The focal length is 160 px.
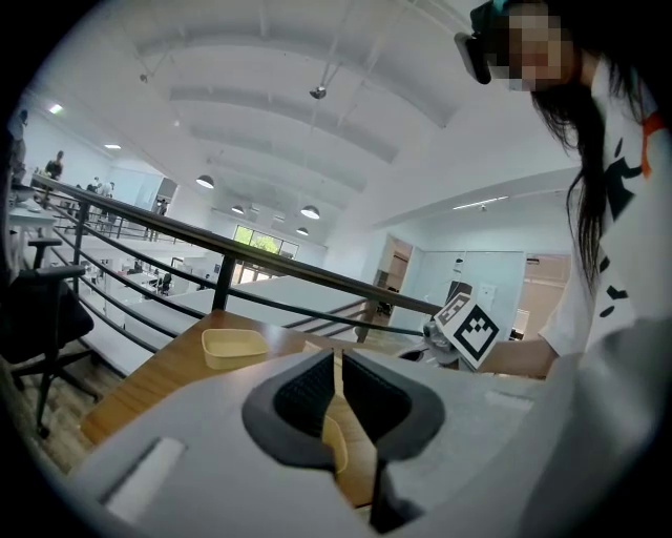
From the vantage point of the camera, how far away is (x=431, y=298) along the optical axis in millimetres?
3385

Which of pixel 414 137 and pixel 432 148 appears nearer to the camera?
pixel 432 148

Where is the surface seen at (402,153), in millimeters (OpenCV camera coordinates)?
(1243, -2267, 2527)

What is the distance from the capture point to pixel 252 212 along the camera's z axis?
5384 mm

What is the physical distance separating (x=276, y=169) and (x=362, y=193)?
2529mm

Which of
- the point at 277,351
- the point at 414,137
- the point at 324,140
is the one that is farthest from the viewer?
the point at 324,140

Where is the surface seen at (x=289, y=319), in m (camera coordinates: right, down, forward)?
(-0.676, 0.674, 2.093)

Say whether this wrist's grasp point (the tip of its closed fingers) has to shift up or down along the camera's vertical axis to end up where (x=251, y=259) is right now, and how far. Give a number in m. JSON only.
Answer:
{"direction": "up", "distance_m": 0.110}

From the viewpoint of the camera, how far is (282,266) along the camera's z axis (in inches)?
28.15

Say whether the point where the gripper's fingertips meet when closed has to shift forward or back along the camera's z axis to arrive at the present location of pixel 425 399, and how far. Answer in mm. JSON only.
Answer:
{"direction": "back", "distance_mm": 65}

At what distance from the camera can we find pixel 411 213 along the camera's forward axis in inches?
84.13

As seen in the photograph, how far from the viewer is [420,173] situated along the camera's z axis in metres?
1.939

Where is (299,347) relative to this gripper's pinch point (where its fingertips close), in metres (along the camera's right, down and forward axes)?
(-0.145, 0.218, 0.416)

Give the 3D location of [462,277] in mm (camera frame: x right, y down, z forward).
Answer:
(2543, 135, 2764)

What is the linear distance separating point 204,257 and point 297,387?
7.186 m

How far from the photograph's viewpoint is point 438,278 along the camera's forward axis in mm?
3327

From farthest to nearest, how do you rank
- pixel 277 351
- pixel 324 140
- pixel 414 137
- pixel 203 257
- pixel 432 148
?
1. pixel 203 257
2. pixel 324 140
3. pixel 414 137
4. pixel 432 148
5. pixel 277 351

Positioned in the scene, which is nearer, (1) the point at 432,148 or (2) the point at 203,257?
(1) the point at 432,148

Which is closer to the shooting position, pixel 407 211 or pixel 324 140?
pixel 407 211

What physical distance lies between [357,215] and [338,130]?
207.7cm

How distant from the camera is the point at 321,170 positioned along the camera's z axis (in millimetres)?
3644

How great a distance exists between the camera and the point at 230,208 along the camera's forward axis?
5.103m

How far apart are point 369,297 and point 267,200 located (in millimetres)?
5995

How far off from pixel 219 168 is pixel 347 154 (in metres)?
4.173

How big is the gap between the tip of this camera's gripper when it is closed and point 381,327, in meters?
0.933

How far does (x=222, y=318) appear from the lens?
1.640 feet

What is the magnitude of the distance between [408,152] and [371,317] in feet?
9.787
